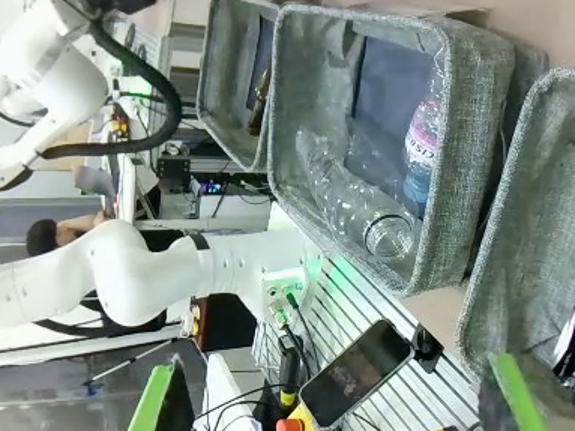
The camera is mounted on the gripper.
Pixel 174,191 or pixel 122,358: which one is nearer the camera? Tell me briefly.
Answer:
Pixel 174,191 is closer to the camera.
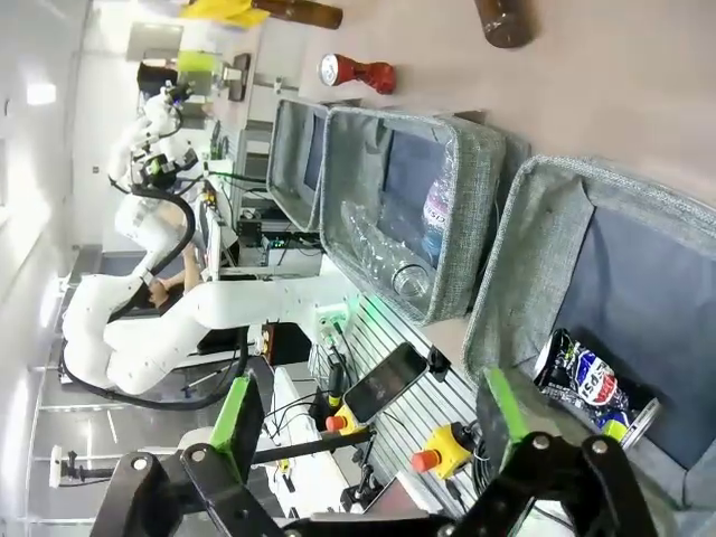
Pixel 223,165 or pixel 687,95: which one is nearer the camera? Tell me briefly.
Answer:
Pixel 687,95 is closer to the camera.
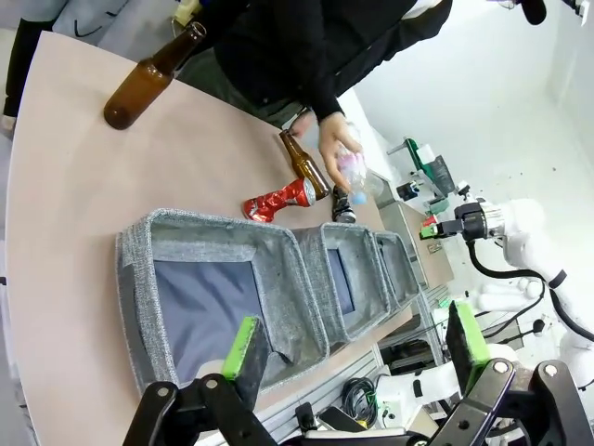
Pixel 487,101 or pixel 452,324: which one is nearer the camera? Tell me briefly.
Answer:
Pixel 452,324 is closer to the camera.
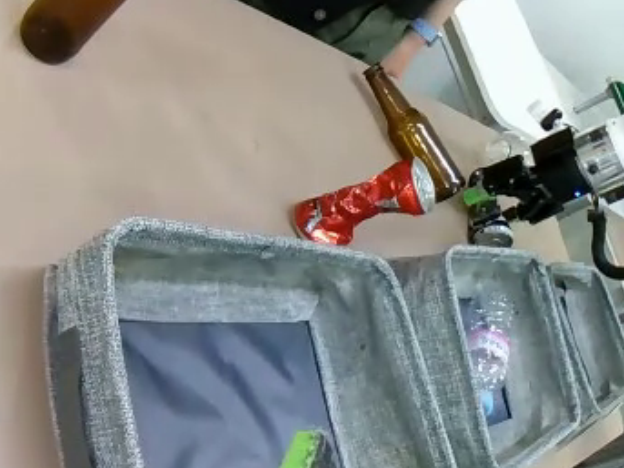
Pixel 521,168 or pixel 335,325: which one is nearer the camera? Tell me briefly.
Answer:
Pixel 335,325 is closer to the camera.
